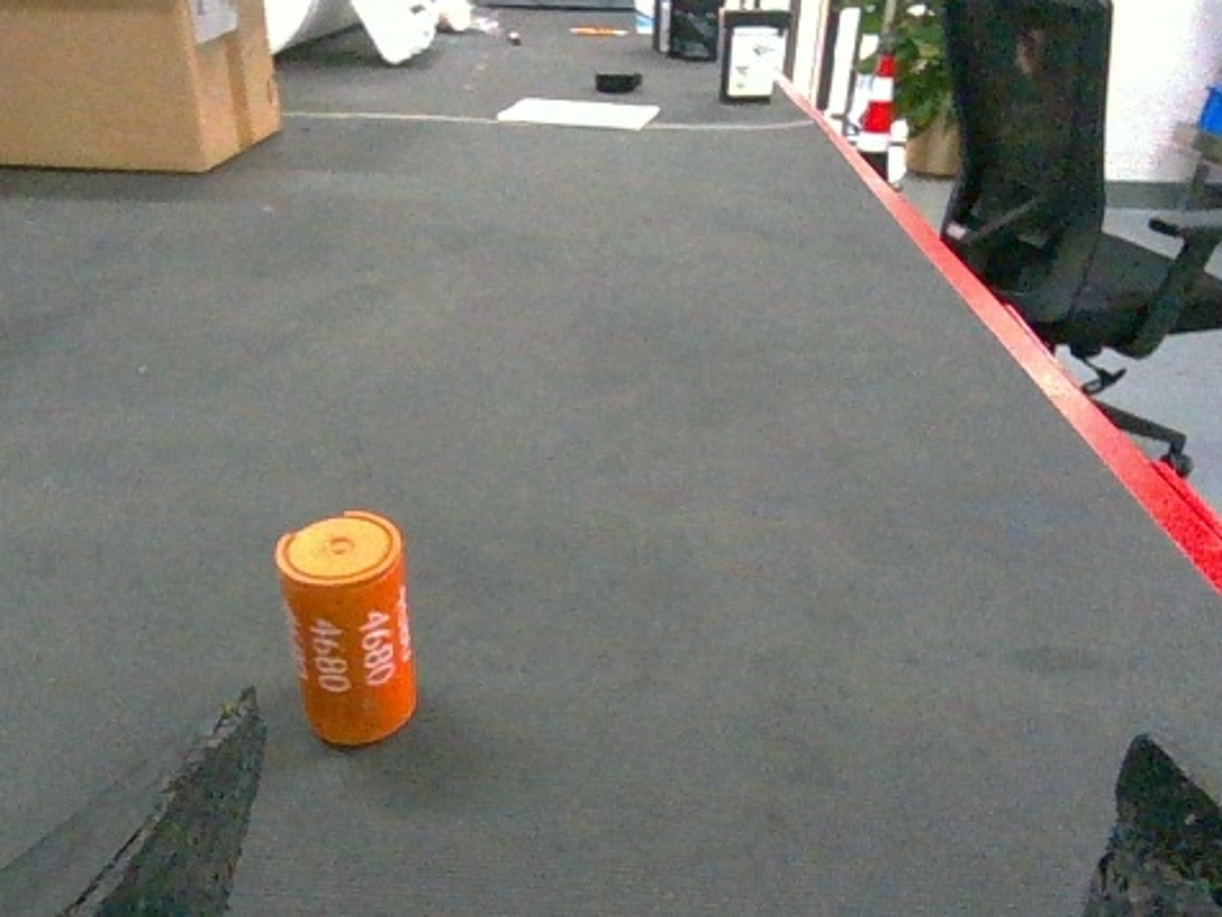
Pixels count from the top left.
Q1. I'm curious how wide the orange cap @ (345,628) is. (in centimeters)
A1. A grasp on the orange cap @ (345,628) requires a jaw opening of about 4.3 centimeters.

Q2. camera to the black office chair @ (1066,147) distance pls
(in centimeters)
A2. The distance between the lens and the black office chair @ (1066,147) is 176.8 centimeters.

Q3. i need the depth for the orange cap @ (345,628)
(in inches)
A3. From the viewpoint of this photo, the orange cap @ (345,628) is 14.5 inches away.

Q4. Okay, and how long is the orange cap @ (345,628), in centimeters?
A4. The physical length of the orange cap @ (345,628) comes to roughly 8.9 centimeters.

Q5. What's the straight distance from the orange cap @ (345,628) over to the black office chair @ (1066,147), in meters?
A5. From the orange cap @ (345,628) to the black office chair @ (1066,147) it is 1.820 meters.

